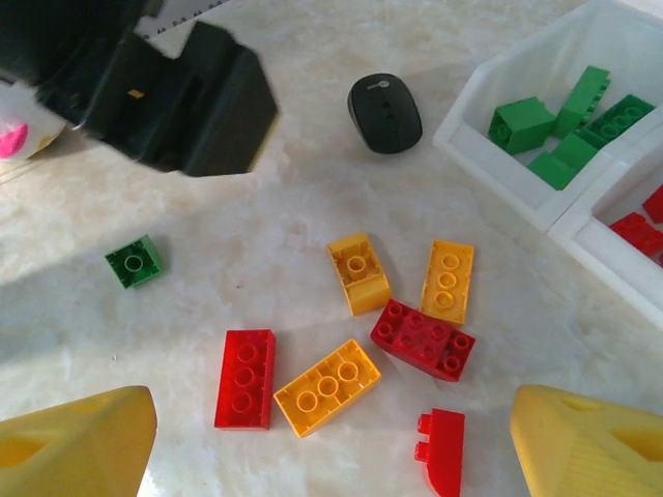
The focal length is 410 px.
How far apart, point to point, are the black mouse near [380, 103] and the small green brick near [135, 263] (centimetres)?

Approx. 25.5 centimetres.

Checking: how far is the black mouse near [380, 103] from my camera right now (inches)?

Approx. 14.7 inches.

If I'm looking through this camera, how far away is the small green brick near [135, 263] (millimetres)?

Approx. 329 millimetres.

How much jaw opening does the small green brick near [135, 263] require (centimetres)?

Approx. 3.5 centimetres.

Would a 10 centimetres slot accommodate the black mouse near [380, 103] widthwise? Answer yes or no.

Yes.

